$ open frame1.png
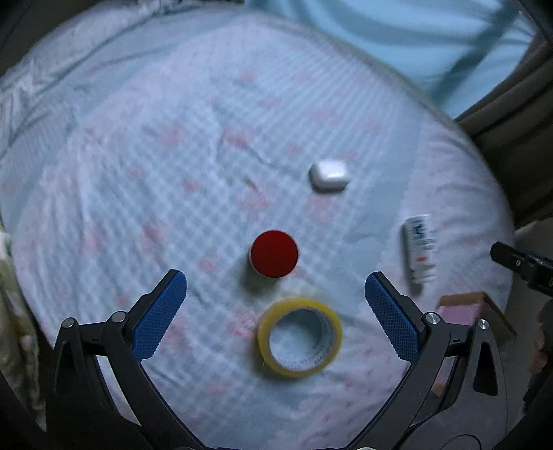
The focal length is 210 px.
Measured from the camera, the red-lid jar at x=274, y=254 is 225 mm away.
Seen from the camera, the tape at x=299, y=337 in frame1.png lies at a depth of 231 mm.
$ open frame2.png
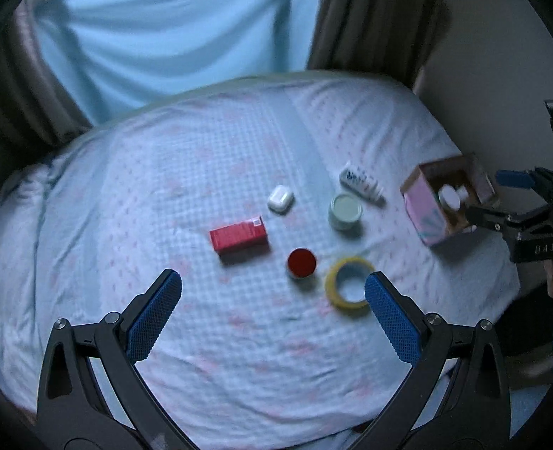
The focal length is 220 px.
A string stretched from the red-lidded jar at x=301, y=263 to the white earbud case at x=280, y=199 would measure 141 mm.
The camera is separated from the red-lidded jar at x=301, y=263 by 379 mm.
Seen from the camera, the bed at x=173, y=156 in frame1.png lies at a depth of 275 mm.
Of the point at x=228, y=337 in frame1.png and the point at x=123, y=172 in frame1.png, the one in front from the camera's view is the point at x=228, y=337 in frame1.png.
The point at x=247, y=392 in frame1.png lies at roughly 192 mm from the camera.
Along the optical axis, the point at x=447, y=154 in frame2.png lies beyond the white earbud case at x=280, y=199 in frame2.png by 95 mm.
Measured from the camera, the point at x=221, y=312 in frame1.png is 225 mm away.
